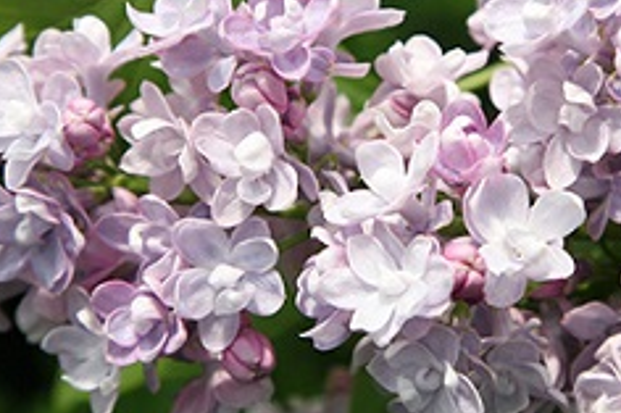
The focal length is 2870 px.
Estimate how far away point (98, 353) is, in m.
0.45
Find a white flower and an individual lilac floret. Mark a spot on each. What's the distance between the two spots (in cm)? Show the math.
White flower: pixel (519, 235), depth ≈ 41.5 cm
Individual lilac floret: pixel (617, 403), depth ≈ 42.8 cm
Offset in the image plane ≈ 2.9 cm
Depth offset = 42.8 - 41.5 = 1.3 cm
Total distance = √(offset in the image plane² + depth offset²) = √(2.9² + 1.3²) = 3.2 cm
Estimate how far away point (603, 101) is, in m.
0.42
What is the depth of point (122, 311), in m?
0.44
